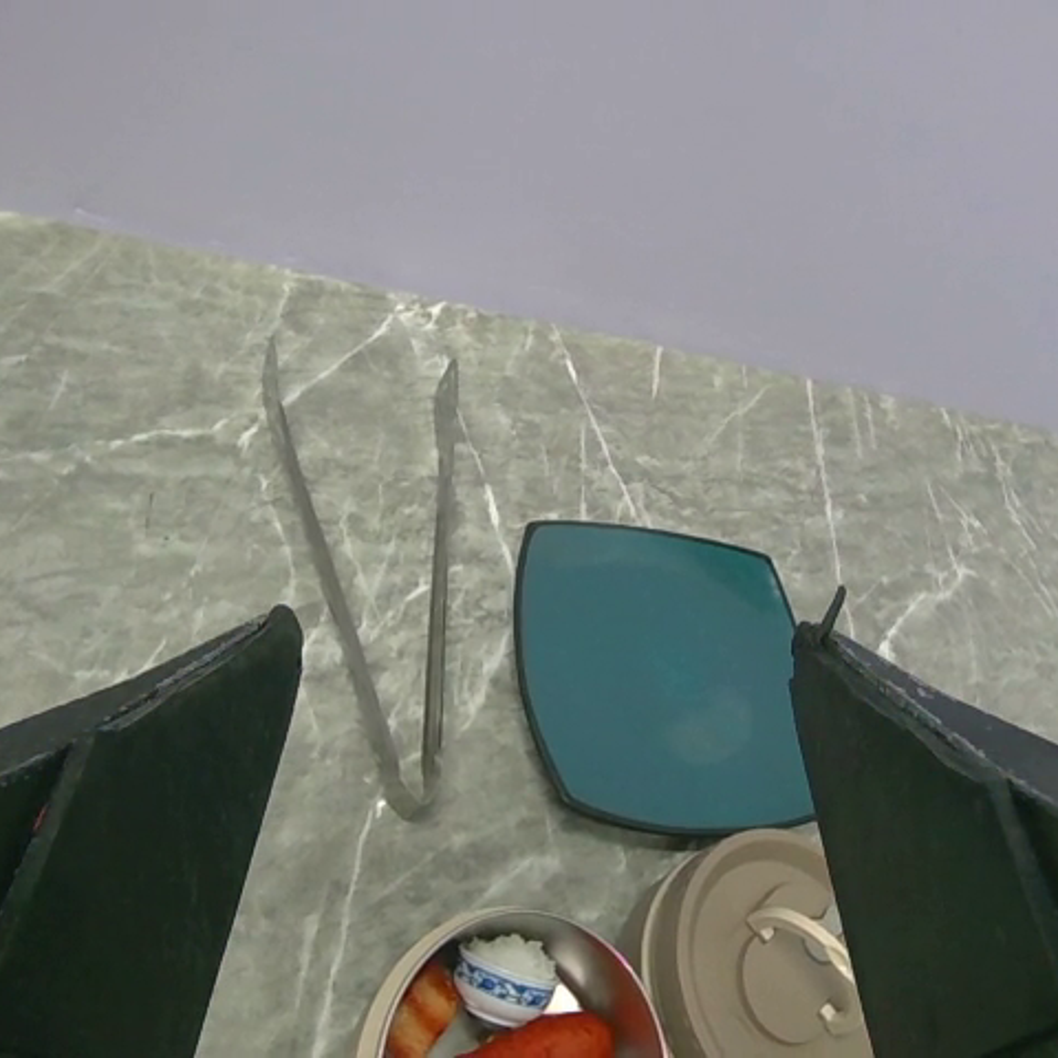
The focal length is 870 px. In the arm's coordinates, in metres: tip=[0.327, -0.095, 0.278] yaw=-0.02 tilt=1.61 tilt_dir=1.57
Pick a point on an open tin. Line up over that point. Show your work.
Open tin: at (386, 1012)
Where the gripper would land: (294, 996)
Error right in the image ≈ 0.025 m
Error up in the image ≈ -0.014 m
Image right, in the arm's axes = (cos(yaw), sin(yaw)) = (cos(-0.02), sin(-0.02)) = (1.000, -0.020)
Image up, in the arm's axes = (-sin(yaw), cos(yaw)) = (0.020, 1.000)
Move = error right × image right + error up × image up = 0.025 × (1.000, -0.020) + (-0.014) × (0.020, 1.000) = (0.025, -0.015) m
New position = tip + move = (0.327, -0.095) + (0.025, -0.015) = (0.352, -0.110) m
Length of the move = √(0.025² + (-0.015)²) = 0.029 m
Already lined up (within 0.02 m)? 0.029 ≥ 0.02, so no
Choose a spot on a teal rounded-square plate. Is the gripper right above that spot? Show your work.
Teal rounded-square plate: at (657, 673)
Where the gripper would land: (294, 996)
Error right in the image ≈ 0.156 m
Error up in the image ≈ 0.175 m
Image right, in the arm's axes = (cos(yaw), sin(yaw)) = (cos(-0.02), sin(-0.02)) = (1.000, -0.020)
Image up, in the arm's axes = (-sin(yaw), cos(yaw)) = (0.020, 1.000)
Move = error right × image right + error up × image up = 0.156 × (1.000, -0.020) + 0.175 × (0.020, 1.000) = (0.160, 0.172) m
New position = tip + move = (0.327, -0.095) + (0.160, 0.172) = (0.487, 0.077) m
Length of the move = √(0.160² + 0.172²) = 0.235 m
Lined up (within 0.02 m)? 0.235 ≥ 0.02, so no
